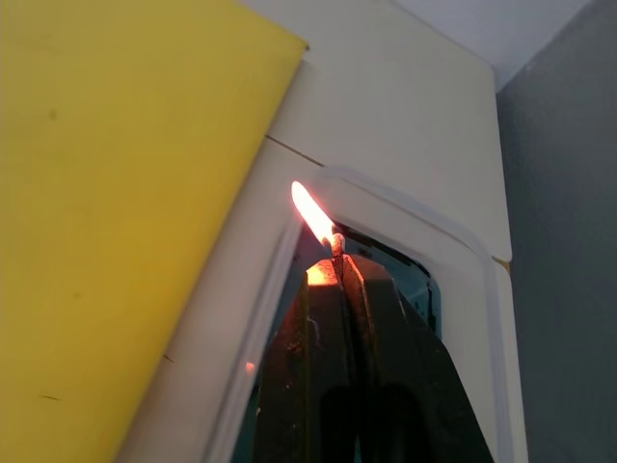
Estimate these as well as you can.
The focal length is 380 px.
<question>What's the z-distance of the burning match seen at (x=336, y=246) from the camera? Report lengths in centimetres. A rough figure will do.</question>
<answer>about 10 centimetres</answer>
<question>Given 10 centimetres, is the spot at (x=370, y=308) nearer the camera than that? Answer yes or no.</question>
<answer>yes</answer>
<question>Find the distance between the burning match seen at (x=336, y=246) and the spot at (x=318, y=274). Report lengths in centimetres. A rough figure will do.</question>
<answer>about 2 centimetres</answer>
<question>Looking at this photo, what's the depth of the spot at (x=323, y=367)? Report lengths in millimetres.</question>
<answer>about 61 millimetres</answer>
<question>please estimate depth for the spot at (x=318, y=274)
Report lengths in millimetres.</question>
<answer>about 84 millimetres</answer>
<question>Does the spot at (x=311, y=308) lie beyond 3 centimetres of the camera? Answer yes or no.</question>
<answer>yes</answer>
